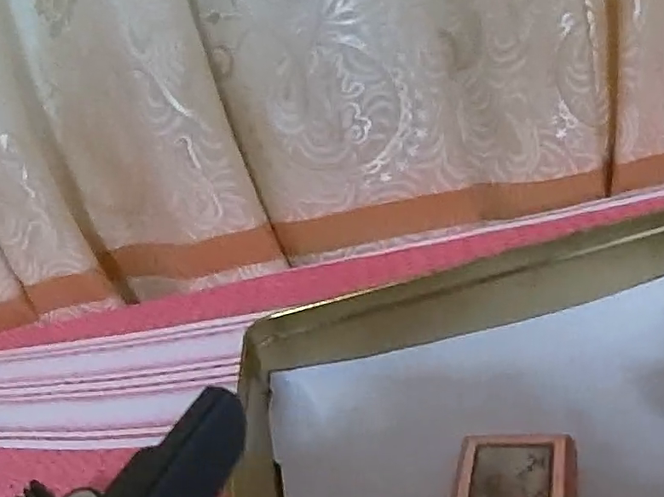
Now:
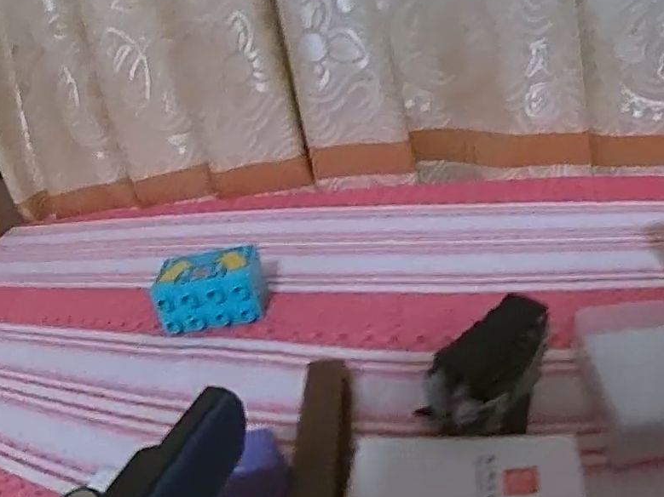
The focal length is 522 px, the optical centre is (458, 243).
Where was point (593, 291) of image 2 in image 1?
hidden
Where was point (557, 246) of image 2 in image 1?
[186, 384]
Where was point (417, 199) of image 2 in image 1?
[104, 329]
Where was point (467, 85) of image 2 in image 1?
[134, 198]
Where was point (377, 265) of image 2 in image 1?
[39, 416]
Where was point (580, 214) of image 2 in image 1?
[235, 332]
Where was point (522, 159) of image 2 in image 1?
[205, 266]
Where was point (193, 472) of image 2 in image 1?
on the gripper
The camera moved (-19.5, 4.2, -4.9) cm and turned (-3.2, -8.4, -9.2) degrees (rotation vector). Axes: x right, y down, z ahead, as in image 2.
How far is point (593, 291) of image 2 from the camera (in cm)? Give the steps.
Same point in image 1: hidden, so can't triangulate
Depth by eye ~ 29.6 cm
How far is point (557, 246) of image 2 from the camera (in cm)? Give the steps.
Same point in image 1: (186, 384)
Lens distortion: too large to triangulate
Depth by eye ~ 34.5 cm
